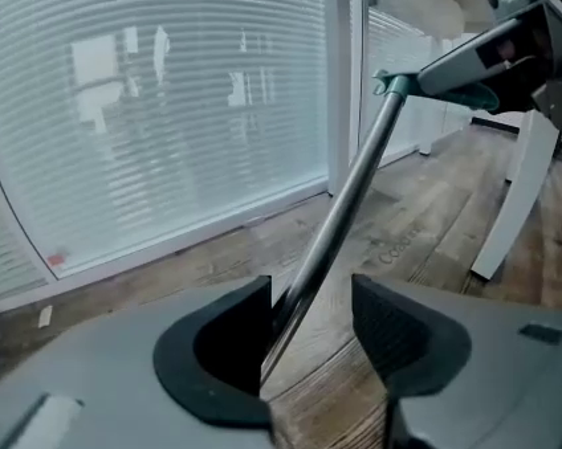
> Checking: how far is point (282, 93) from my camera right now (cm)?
Approx. 51.3 cm.
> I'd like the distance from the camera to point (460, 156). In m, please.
Approx. 0.903 m.
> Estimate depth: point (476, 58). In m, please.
Approx. 0.070 m.
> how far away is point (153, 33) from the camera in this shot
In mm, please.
Approx. 287 mm.
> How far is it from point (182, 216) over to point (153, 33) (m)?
Approx. 0.473 m.
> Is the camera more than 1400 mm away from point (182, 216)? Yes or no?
No.
